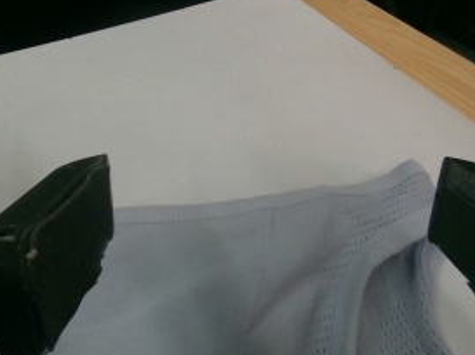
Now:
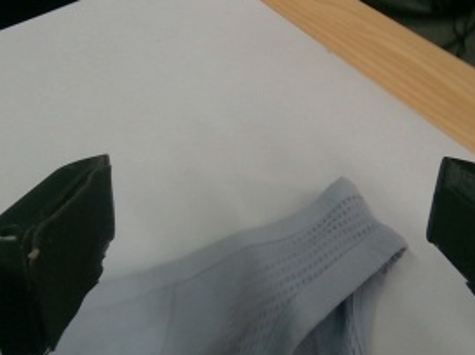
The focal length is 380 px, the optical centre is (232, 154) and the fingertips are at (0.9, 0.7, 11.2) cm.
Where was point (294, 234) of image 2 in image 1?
[370, 193]
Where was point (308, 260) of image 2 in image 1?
[384, 212]
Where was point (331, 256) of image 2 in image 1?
[402, 212]
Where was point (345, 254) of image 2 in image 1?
[415, 212]
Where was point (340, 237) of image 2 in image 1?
[410, 199]
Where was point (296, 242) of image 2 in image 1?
[371, 199]
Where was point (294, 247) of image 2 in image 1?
[369, 202]
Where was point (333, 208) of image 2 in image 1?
[404, 179]
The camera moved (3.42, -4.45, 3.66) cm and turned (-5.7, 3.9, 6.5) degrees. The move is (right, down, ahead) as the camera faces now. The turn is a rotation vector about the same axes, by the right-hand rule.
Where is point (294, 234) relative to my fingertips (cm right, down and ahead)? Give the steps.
In image 1: (370, 193)
Lens distortion: small
Corrected for the turn = (370, 193) rotated by (5.7, -3.9, -6.5) degrees = (342, 141)
Shift in y = 141 - 234 = -93 px
Pixels from centre = 141 - 154 = -13 px
Depth = (focal length × move down - pixels from centre × move ahead) / shift = (380 × (-4.45) - (-13) × 3.66) / (-93) = (-1691 - (-47.58)) / (-93) = -1643.42 / (-93) = 17.7 cm
Right of the camera = (x - centre x) × depth / focal length = (294 - 232) × 17.7 / 380 = 2.9 cm
Down from the camera = (y - centre y) × depth / focal length = (234 - 154) × 17.7 / 380 = 3.7 cm
Offset = (right, down, depth) - fingertips = (2.9, 3.7, 17.7) - (0.9, 0.7, 11.2) = (2.0, 3.0, 6.5) cm
If I closed now, would that point be between the fingertips? no
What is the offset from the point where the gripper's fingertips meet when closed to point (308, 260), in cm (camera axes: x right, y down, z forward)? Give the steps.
In image 1: (384, 212)
Lens distortion: small
Corrected for the turn = (384, 212) rotated by (5.7, -3.9, -6.5) degrees = (357, 157)
Shift in y = 157 - 260 = -103 px
Pixels from centre = 157 - 154 = 3 px
Depth = (focal length × move down - pixels from centre × move ahead) / shift = (380 × (-4.45) - 3 × 3.66) / (-103) = (-1691 - 10.98) / (-103) = -1701.98 / (-103) = 16.5 cm
Right of the camera = (x - centre x) × depth / focal length = (308 - 232) × 16.5 / 380 = 3.3 cm
Down from the camera = (y - centre y) × depth / focal length = (260 - 154) × 16.5 / 380 = 4.6 cm
Offset = (right, down, depth) - fingertips = (3.3, 4.6, 16.5) - (0.9, 0.7, 11.2) = (2.4, 3.9, 5.3) cm
If I closed now, would that point be between the fingertips? no
